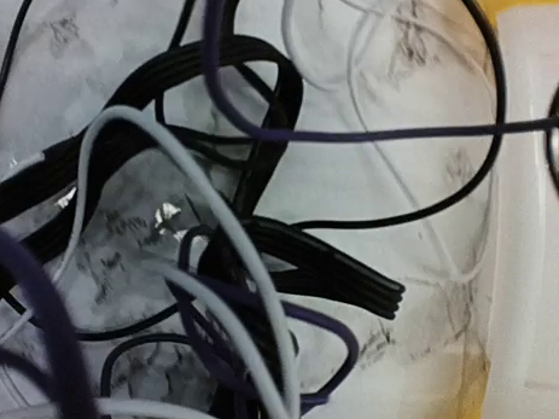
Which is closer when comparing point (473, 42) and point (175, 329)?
point (175, 329)

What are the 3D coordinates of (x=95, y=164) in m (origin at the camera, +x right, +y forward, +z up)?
(-0.037, 0.079, 0.009)

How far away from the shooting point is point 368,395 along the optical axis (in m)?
0.116

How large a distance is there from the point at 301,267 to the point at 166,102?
0.049 metres

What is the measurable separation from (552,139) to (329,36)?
0.222 ft

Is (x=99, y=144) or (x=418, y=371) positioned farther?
(x=418, y=371)

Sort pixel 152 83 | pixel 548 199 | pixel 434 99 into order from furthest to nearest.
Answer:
pixel 434 99
pixel 548 199
pixel 152 83

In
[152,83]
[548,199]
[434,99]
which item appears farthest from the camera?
[434,99]

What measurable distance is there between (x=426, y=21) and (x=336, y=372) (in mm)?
111

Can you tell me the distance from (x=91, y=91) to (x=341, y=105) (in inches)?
2.52

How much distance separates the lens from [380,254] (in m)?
0.115

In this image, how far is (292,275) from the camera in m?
0.094

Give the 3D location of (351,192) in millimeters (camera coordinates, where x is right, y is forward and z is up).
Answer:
(19, 111, 4)

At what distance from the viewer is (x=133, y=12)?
88 millimetres

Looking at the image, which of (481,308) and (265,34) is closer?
(265,34)

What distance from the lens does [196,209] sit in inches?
3.76

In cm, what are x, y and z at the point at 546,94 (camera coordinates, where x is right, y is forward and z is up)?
(7.3, 9.5, 3.0)

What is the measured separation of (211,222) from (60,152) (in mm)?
38

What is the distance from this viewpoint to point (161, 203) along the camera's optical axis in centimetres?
9.2

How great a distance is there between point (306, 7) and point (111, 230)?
77 mm

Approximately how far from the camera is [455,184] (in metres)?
0.126

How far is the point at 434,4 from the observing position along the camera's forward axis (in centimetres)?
12.3

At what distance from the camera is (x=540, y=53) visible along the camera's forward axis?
94 millimetres
